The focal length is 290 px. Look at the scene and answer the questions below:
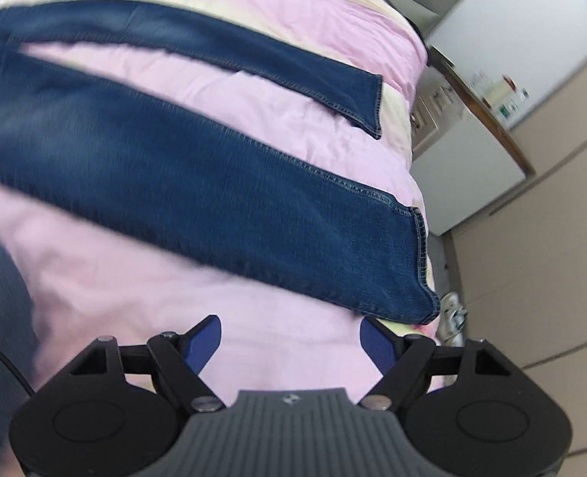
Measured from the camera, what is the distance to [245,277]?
0.826 ft

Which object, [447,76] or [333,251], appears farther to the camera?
[447,76]

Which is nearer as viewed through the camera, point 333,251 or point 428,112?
point 333,251

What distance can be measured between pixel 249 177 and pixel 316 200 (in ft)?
0.266

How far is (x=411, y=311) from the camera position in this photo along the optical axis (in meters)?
0.304

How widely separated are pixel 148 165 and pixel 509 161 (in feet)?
4.827

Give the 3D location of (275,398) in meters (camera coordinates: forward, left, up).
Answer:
(0.056, 0.004, -0.035)

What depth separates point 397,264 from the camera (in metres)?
0.338

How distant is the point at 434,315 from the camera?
31.3cm

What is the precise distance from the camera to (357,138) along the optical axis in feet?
1.532

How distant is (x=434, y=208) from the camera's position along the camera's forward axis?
1.433m

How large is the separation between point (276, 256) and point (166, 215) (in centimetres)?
10.7

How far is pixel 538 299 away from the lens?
36.81 inches

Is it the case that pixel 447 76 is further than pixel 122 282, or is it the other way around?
pixel 447 76

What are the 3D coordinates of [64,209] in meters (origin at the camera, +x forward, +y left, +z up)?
(0.191, 0.197, 0.028)

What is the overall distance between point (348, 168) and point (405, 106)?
0.418 meters

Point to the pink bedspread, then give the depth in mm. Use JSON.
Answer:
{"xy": [141, 293], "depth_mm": 202}

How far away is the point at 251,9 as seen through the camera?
547mm
